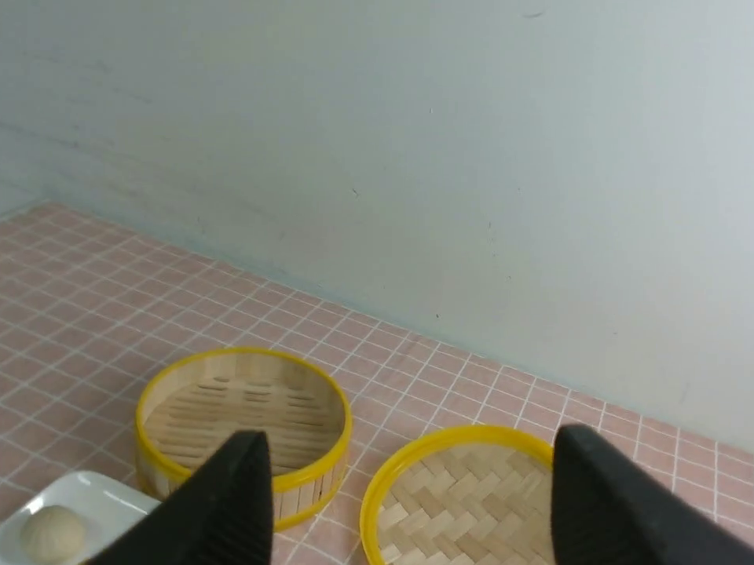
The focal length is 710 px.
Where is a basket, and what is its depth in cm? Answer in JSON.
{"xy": [228, 391], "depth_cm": 84.2}
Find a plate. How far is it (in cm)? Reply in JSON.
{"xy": [106, 503], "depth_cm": 69.2}
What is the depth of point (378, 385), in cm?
93.2
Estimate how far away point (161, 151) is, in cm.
112.5
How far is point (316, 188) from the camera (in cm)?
102.0
